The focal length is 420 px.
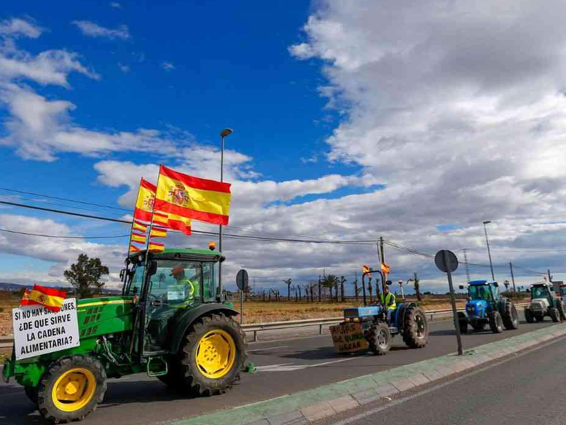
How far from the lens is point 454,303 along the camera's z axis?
1014cm

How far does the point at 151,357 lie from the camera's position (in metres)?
6.64

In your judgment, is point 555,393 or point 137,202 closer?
point 555,393

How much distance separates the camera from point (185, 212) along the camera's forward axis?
1280cm

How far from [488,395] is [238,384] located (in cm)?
431

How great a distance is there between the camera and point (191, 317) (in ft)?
22.6

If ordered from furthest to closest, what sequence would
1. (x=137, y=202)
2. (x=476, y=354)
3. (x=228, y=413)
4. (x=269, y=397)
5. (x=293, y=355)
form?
(x=137, y=202)
(x=293, y=355)
(x=476, y=354)
(x=269, y=397)
(x=228, y=413)

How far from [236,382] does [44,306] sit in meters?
3.70

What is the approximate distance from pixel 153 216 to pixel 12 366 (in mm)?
5458

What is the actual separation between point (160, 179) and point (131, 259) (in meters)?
5.28

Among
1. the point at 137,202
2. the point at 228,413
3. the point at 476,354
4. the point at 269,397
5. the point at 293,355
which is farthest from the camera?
the point at 137,202

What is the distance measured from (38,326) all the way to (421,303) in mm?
53819

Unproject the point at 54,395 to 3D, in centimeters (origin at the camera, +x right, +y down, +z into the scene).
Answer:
(-295, 237, 564)

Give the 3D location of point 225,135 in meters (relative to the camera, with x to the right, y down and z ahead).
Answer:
(-2.84, -3.80, 21.03)

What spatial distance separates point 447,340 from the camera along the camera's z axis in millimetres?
14945

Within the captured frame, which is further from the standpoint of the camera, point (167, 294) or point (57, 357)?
point (167, 294)

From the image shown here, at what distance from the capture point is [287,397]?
20.5 ft

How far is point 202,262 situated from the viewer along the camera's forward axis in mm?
7682

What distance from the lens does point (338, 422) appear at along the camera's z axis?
209 inches

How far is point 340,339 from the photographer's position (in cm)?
1223

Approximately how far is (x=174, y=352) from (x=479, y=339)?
12207 millimetres

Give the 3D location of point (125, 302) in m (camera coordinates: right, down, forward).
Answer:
(-2.44, 1.40, 6.72)

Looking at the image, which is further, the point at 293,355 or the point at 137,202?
the point at 137,202
